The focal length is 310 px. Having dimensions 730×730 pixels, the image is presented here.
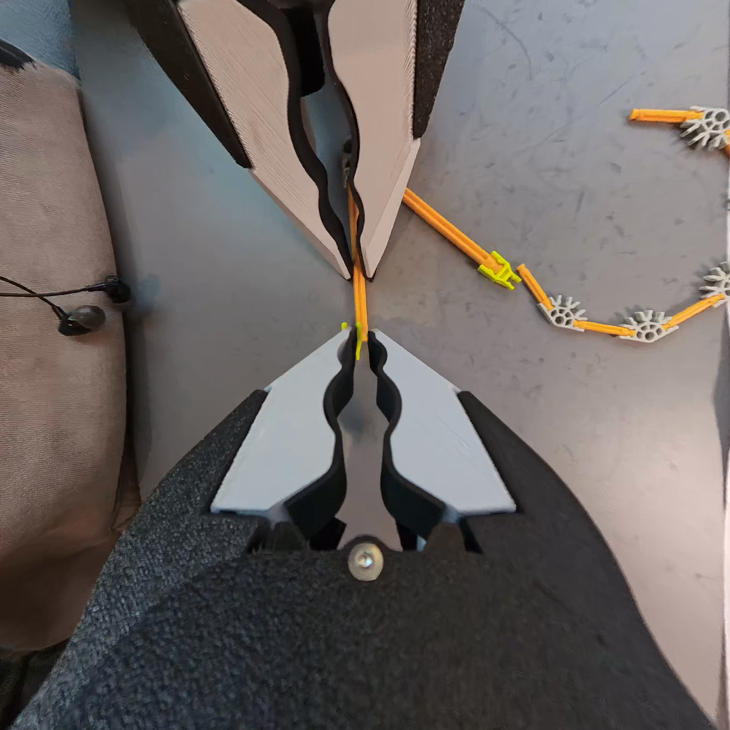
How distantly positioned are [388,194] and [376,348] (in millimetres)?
60

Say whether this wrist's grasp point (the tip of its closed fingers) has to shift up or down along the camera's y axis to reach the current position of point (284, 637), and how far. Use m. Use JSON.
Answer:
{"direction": "down", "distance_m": 0.053}

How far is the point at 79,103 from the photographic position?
17.7 centimetres

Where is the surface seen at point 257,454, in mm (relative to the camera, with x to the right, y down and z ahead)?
(-27, 22, 76)

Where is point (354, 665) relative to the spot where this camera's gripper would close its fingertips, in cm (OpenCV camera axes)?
(-0.1, 5.5, -11.2)

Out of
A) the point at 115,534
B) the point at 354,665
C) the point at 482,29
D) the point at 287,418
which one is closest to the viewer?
the point at 354,665

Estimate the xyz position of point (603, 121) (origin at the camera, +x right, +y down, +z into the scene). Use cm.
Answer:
(10.8, -11.0, 13.8)

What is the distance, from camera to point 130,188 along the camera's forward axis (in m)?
0.18

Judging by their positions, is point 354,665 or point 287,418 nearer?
point 354,665

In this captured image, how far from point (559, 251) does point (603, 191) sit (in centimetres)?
3.1

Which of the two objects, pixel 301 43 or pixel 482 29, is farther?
pixel 482 29

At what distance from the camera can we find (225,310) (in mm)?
181

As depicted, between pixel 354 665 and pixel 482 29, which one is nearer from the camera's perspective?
pixel 354 665

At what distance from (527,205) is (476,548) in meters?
0.15

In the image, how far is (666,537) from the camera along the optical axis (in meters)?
0.15

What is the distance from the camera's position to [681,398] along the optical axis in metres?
0.14

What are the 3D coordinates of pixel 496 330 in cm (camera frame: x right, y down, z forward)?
(6.6, -1.7, 15.4)

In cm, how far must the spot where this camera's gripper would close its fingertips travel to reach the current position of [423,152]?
9.6

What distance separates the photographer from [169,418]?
19.4cm

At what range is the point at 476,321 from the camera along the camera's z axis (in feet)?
0.51

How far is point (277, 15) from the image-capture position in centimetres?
8.6

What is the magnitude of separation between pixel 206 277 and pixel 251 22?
4.84 inches

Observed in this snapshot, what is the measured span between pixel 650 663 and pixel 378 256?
14.5 centimetres

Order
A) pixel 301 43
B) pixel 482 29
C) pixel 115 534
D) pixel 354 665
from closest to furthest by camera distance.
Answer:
pixel 354 665, pixel 301 43, pixel 482 29, pixel 115 534

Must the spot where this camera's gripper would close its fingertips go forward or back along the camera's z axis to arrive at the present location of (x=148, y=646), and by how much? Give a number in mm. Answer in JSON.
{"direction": "back", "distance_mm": 110}

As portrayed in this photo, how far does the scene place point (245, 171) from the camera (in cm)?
17.1

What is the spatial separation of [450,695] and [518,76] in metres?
0.21
